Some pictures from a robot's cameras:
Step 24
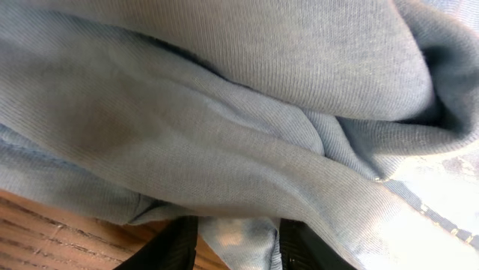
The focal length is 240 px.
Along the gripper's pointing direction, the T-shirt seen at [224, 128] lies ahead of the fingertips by 1cm.
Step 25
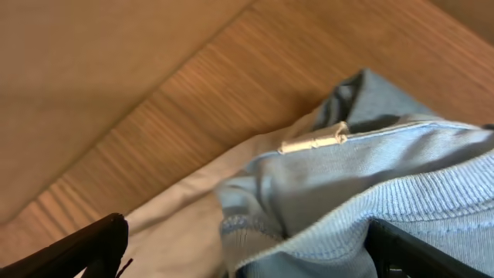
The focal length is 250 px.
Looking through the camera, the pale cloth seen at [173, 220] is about 18cm away.
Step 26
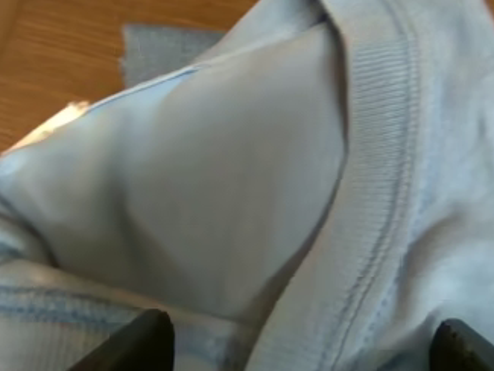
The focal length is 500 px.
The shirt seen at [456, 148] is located 5cm from the end effector's fingertips.
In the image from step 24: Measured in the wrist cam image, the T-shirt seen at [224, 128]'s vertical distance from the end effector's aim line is 4cm up.
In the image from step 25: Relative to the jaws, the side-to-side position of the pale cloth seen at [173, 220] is 5cm to the left.
